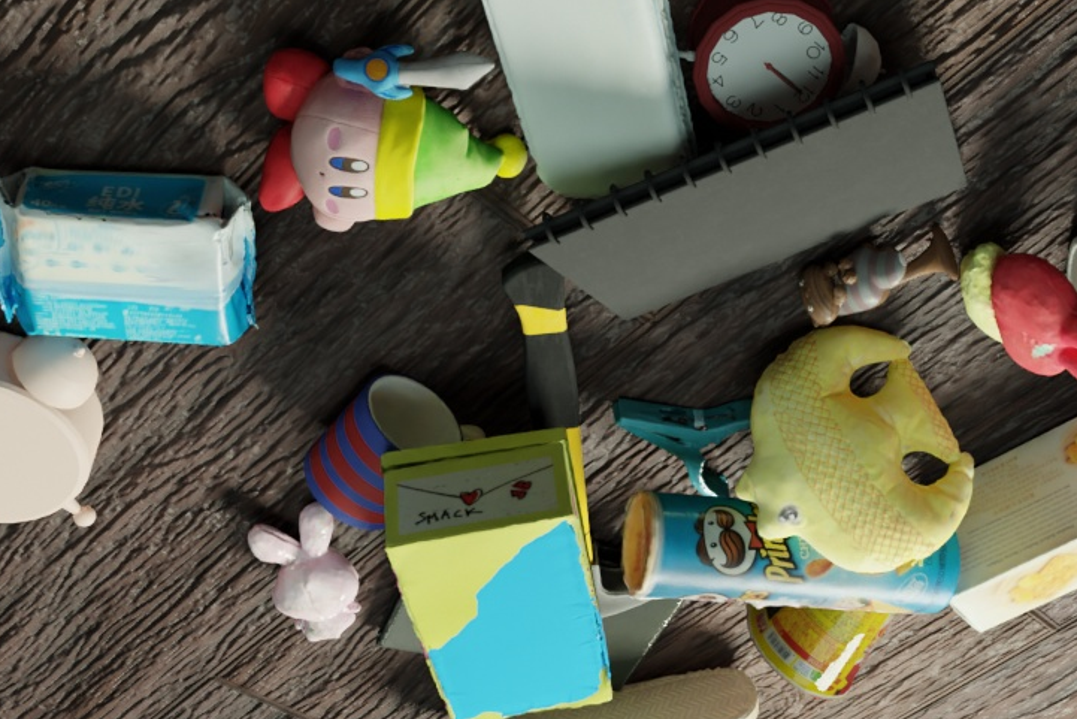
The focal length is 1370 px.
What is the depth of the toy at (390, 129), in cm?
75.0
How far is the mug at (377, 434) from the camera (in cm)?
91.8
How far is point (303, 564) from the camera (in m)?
0.976
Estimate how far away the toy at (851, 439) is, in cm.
90.4
